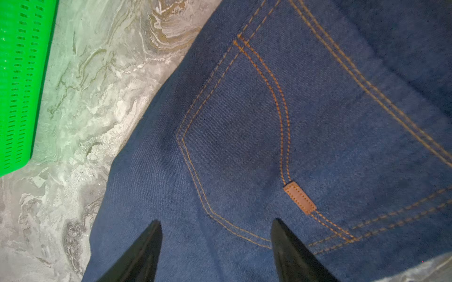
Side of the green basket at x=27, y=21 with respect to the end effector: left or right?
left
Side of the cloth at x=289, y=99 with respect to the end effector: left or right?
right
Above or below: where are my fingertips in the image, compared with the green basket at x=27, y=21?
below
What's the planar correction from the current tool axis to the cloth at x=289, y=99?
right 2.1 inches; up 2.4 inches
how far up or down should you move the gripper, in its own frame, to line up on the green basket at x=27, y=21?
up 4.5 inches
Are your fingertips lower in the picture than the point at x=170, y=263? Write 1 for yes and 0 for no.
0
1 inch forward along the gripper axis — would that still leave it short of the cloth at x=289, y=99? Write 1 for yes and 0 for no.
1
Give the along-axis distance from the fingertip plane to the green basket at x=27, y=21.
5.2 inches
